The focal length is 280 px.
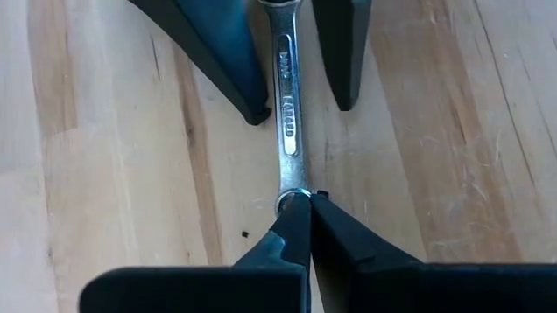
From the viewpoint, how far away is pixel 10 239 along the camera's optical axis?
135mm

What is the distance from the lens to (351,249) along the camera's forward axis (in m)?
0.063

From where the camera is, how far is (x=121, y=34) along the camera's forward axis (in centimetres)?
12.1

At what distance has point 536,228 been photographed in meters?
0.080

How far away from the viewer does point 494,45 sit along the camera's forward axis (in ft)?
0.275

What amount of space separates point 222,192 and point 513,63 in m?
0.102

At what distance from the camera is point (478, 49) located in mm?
85

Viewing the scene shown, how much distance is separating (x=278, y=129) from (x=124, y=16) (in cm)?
8.6

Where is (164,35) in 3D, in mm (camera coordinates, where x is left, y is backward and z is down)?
(47, -116, -50)

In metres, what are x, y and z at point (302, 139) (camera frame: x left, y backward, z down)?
(-0.008, -0.094, -0.006)

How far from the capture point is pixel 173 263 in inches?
4.43

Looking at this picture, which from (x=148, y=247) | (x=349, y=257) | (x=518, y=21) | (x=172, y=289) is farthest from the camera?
(x=148, y=247)

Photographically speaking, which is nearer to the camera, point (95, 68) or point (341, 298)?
point (341, 298)

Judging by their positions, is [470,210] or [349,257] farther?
[470,210]

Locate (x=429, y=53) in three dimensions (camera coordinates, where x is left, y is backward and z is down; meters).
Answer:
(-0.048, -0.088, -0.032)

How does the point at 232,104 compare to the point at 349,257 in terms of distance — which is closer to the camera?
the point at 349,257

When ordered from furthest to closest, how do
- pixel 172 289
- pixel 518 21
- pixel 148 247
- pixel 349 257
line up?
1. pixel 148 247
2. pixel 518 21
3. pixel 349 257
4. pixel 172 289

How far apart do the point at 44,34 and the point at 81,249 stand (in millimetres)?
100

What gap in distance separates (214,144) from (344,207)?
0.172ft

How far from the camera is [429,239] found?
0.285 feet

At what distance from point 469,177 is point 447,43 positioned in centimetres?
4.2

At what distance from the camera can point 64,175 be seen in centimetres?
12.8

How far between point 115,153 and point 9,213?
0.217 ft
